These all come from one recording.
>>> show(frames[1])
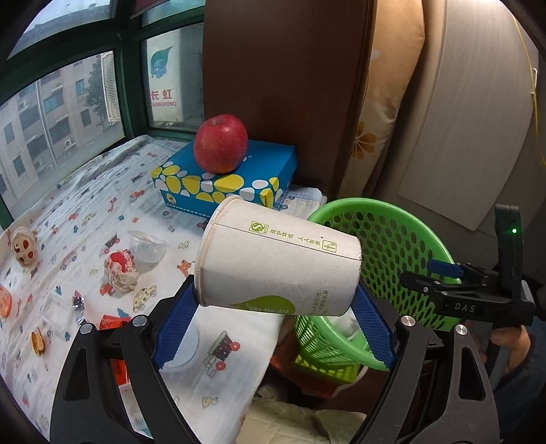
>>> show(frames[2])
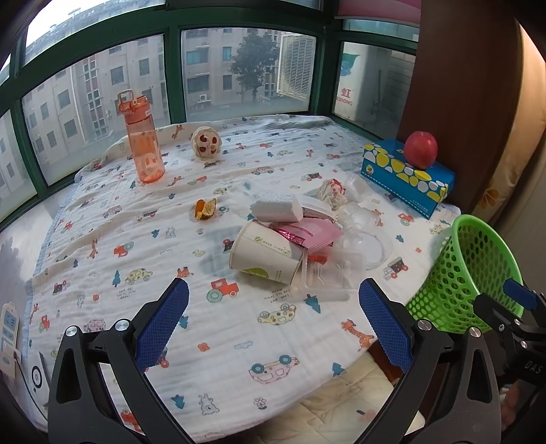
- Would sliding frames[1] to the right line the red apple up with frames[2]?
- yes
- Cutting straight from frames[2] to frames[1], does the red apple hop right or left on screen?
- left
